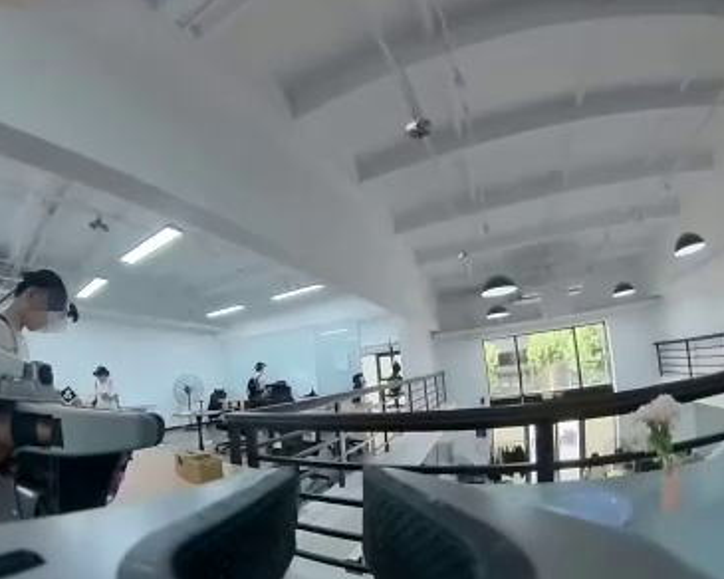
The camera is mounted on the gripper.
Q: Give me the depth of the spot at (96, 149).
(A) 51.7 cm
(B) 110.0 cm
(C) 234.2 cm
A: B
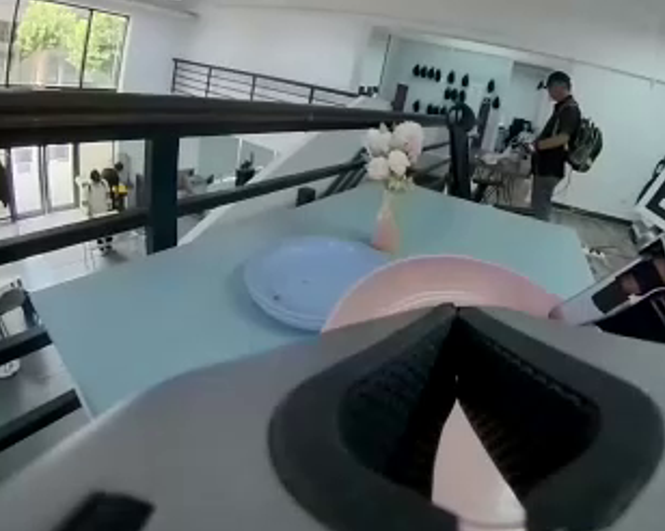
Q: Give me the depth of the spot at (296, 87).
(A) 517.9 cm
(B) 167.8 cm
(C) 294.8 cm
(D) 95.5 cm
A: A
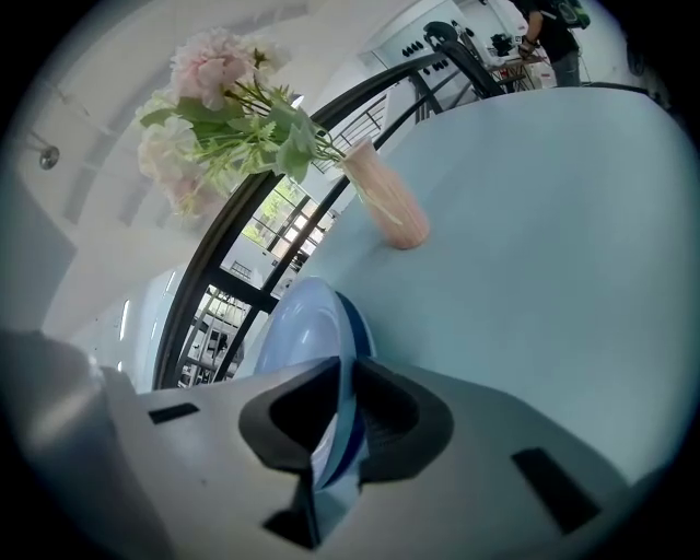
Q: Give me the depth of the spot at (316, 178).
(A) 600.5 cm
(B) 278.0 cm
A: A
